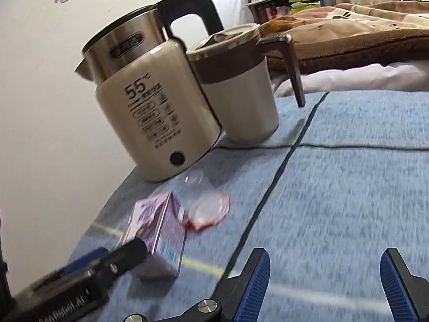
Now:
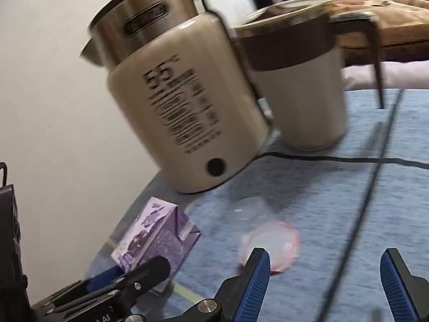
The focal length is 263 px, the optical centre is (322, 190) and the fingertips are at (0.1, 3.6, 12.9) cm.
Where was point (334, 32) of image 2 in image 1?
[261, 52]
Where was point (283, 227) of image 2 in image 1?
[219, 196]
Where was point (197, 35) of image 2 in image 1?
[163, 58]
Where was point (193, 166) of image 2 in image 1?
[161, 159]
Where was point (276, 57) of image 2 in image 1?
[219, 73]
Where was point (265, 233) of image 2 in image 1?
[206, 202]
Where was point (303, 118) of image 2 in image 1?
[238, 118]
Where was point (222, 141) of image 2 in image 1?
[181, 138]
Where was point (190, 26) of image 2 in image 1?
[158, 51]
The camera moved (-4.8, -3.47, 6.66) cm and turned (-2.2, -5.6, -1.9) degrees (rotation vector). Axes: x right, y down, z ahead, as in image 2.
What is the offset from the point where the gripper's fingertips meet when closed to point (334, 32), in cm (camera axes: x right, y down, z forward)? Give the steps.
Same point in image 1: (261, 52)
Lens distortion: too large to triangulate
Depth by eye ≈ 18.1 cm
Right of the camera ≈ 0.9 cm
Down from the camera ≈ -12.5 cm
From the fingertips = (right, down, depth) − fingertips = (0.9, -12.5, 18.1) − (0.1, 3.6, 12.9) = (0.8, -16.1, 5.2) cm
If I closed now, would that point be between the fingertips? no
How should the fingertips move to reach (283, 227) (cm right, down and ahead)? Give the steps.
Same point in image 1: (219, 196)
Lens distortion: small
With the camera's turn undone = (219, 196) rotated by (2.2, 5.6, 1.9) degrees = (248, 183)
Parallax in y = 183 − 227 = -44 px
Pixels from centre = 183 − 190 = -7 px
Depth = (focal length × move down − pixels from centre × move ahead) ÷ parallax = (263 × (-3.47) − (-7) × 6.66) ÷ (-44) = (-912.61 − (-46.62)) ÷ (-44) = -865.99 ÷ (-44) = 19.7 cm
Right of the camera = (x − centre x) × depth ÷ focal length = (283 − 322) × 19.7 ÷ 263 = -2.9 cm
Down from the camera = (y − centre y) × depth ÷ focal length = (227 − 190) × 19.7 ÷ 263 = 2.8 cm
From the fingertips = (right, down, depth) − fingertips = (-2.9, 2.8, 19.7) − (0.1, 3.6, 12.9) = (-3.0, -0.8, 6.8) cm
If I closed now, would that point be between the fingertips? no
